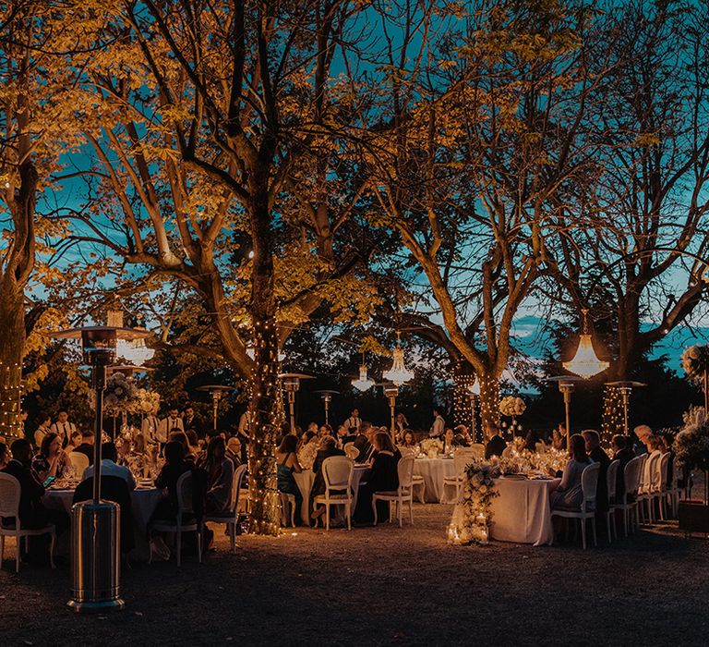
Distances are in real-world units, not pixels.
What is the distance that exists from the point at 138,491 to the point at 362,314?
29.5 ft

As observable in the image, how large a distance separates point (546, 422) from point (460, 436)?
14383 millimetres

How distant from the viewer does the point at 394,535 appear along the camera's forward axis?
13.0 metres

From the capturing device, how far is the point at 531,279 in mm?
18250

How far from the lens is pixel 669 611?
308 inches

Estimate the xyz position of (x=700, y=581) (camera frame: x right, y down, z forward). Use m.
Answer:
(3.38, 2.53, 9.22)

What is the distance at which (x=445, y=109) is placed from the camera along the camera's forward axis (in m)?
17.4

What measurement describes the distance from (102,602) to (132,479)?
2.76 meters

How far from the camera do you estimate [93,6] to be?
43.9ft

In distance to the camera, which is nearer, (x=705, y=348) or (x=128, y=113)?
(x=705, y=348)

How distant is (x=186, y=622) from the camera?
7.39 m

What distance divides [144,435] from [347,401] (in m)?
19.7

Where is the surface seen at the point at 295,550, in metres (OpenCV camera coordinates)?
(-0.72, 2.76, 11.49)

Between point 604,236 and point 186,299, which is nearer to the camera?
point 604,236

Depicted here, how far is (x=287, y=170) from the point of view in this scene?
13312 mm

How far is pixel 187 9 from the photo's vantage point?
12.5 m

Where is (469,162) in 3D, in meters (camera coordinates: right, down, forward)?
(2.06, -2.89, 16.91)

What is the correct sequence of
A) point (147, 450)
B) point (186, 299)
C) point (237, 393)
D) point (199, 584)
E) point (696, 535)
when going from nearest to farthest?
point (199, 584) < point (696, 535) < point (147, 450) < point (186, 299) < point (237, 393)

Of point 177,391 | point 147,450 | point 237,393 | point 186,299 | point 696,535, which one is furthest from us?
point 237,393

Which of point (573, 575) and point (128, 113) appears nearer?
point (573, 575)

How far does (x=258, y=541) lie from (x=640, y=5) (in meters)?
14.6

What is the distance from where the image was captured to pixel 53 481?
11.4 m

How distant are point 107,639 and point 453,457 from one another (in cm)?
1226
